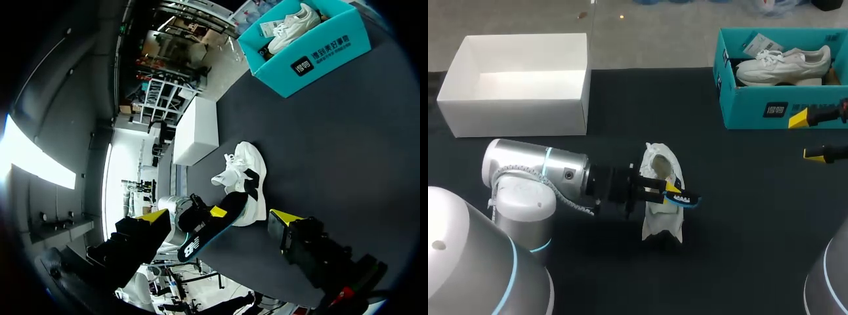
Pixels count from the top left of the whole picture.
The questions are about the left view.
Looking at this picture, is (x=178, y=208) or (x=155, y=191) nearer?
(x=178, y=208)

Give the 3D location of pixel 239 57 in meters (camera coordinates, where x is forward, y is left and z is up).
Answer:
(2.067, -0.370, 1.987)

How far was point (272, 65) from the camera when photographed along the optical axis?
26.7 cm

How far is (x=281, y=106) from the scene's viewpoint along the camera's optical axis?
402mm

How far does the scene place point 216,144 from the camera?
0.702m

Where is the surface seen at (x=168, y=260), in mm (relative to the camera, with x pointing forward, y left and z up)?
(1679, 824, -1580)

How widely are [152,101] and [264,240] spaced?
424.4 cm

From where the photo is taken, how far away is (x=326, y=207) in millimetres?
251

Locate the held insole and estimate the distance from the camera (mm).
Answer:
(209, 233), 291 mm

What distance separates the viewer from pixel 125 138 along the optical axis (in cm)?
399.2

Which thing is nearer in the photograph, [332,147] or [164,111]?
[332,147]

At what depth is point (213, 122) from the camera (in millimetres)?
743

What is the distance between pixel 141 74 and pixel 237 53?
225.4 centimetres

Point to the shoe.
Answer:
(248, 172)

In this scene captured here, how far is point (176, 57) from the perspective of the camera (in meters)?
3.909

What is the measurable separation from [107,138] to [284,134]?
539.0 cm

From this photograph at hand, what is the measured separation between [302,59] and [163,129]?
12.238 feet

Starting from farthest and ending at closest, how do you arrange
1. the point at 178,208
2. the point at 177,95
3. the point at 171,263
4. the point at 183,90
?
the point at 177,95
the point at 183,90
the point at 171,263
the point at 178,208

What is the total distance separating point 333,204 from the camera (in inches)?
9.22
